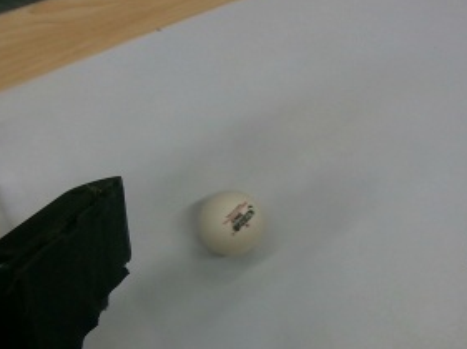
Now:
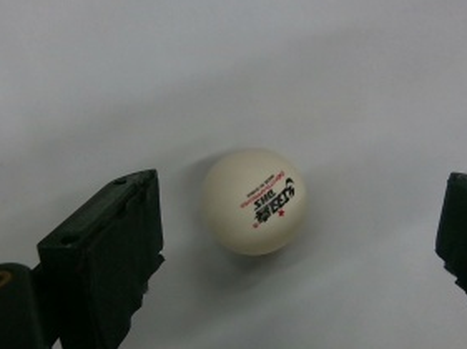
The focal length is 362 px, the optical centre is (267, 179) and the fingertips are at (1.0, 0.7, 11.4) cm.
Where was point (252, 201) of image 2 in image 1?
[230, 220]
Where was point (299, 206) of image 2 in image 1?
[258, 221]
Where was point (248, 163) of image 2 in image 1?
[225, 199]
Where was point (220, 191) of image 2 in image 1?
[210, 217]
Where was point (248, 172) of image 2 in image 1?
[225, 203]
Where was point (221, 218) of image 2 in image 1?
[211, 232]
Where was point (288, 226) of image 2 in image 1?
[253, 234]
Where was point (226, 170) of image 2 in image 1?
[212, 204]
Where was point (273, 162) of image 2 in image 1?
[240, 197]
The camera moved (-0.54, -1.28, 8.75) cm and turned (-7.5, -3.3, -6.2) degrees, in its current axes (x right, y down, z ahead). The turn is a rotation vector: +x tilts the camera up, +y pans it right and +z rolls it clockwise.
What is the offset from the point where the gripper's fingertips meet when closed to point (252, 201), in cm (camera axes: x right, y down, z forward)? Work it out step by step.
In image 1: (230, 220)
Lens distortion: small
With the camera's turn undone = (230, 220) rotated by (7.5, 3.3, 6.2) degrees = (249, 169)
Disparity in y = 169 - 201 = -32 px
Pixels from centre = 169 - 179 = -10 px
Depth = (focal length × move down - pixels from centre × move ahead) / disparity = (362 × (-1.28) - (-10) × 8.75) / (-32) = (-463.36 - (-87.5)) / (-32) = -375.86 / (-32) = 11.7 cm
Right of the camera = (x - centre x) × depth / focal length = (252 - 267) × 11.7 / 362 = -0.5 cm
Down from the camera = (y - centre y) × depth / focal length = (201 - 179) × 11.7 / 362 = 0.7 cm
Offset = (right, down, depth) - fingertips = (-0.5, 0.7, 11.7) - (1.0, 0.7, 11.4) = (-1.5, 0.0, 0.3) cm
Is that point where the fingertips would close? yes
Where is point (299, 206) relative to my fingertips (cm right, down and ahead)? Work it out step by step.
In image 1: (258, 221)
Lens distortion: small
With the camera's turn undone = (258, 221) rotated by (7.5, 3.3, 6.2) degrees = (277, 173)
Disparity in y = 173 - 206 = -33 px
Pixels from centre = 173 - 179 = -6 px
Depth = (focal length × move down - pixels from centre × move ahead) / disparity = (362 × (-1.28) - (-6) × 8.75) / (-33) = (-463.36 - (-52.5)) / (-33) = -410.86 / (-33) = 12.5 cm
Right of the camera = (x - centre x) × depth / focal length = (299 - 267) × 12.5 / 362 = 1.1 cm
Down from the camera = (y - centre y) × depth / focal length = (206 - 179) × 12.5 / 362 = 0.9 cm
Offset = (right, down, depth) - fingertips = (1.1, 0.9, 12.5) - (1.0, 0.7, 11.4) = (0.1, 0.2, 1.1) cm
Is that point where the fingertips would close? maybe
